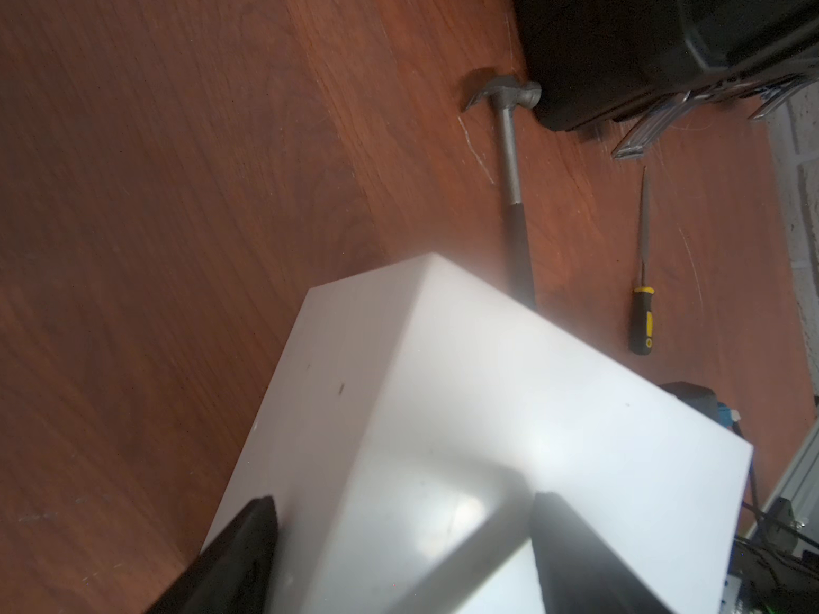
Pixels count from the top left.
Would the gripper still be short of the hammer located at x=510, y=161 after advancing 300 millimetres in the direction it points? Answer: no
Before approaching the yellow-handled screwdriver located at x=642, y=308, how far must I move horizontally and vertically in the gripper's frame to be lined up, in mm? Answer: 221 millimetres to the right and 67 millimetres down
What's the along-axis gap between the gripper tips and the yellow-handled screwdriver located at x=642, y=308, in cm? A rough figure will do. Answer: 23 centimetres
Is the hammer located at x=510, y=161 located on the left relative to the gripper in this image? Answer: no
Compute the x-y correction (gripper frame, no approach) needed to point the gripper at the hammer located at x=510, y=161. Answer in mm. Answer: 78 millimetres to the right and 56 millimetres up
